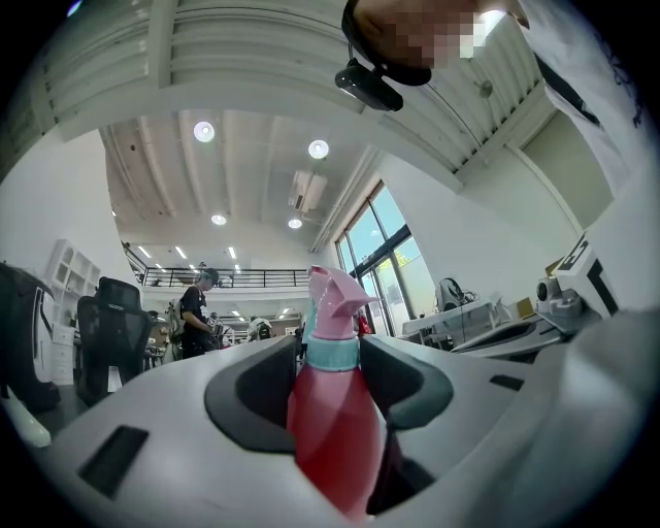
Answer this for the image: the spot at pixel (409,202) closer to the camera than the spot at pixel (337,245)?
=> yes
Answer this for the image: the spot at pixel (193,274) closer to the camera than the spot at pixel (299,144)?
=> no
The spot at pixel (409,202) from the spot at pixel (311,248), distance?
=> Approximately 4.79 m.
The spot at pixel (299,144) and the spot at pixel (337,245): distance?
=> ~3.98 m
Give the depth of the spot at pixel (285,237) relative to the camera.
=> Roughly 6.84 m.
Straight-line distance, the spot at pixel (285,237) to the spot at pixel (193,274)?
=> About 4.23 m apart.
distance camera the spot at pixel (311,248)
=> I'd say 7.00 m.
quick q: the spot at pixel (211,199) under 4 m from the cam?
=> no
